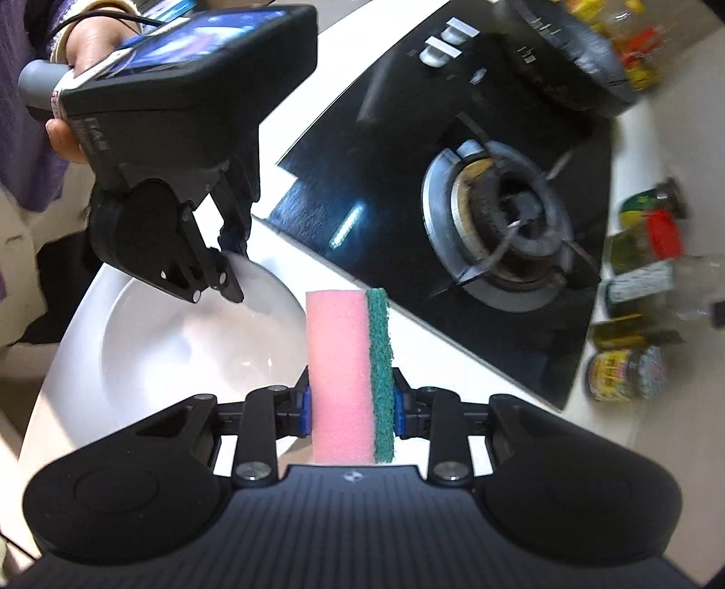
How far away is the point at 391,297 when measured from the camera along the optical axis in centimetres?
29.1

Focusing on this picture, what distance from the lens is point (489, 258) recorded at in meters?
0.293

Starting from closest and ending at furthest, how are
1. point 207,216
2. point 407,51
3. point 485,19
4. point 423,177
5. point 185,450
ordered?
1. point 185,450
2. point 207,216
3. point 423,177
4. point 407,51
5. point 485,19

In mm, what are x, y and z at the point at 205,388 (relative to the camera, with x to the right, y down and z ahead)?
(-120, 80, 250)

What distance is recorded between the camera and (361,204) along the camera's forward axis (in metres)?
0.303

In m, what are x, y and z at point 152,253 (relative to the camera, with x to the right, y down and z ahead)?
(-0.099, -0.018, 0.146)

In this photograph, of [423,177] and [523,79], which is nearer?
[423,177]

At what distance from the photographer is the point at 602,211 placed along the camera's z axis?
1.239ft

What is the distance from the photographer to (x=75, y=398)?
0.718ft

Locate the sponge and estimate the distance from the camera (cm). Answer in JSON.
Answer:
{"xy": [349, 376], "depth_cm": 11.2}

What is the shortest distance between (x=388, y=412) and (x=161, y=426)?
0.238 ft

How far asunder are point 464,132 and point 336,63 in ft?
0.580

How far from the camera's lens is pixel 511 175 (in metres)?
0.301

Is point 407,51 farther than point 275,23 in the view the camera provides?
Yes

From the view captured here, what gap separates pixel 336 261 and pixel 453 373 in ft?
0.480

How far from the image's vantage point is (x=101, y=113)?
0.063m

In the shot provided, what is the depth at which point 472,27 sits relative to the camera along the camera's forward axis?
413mm

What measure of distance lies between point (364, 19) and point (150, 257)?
0.452m
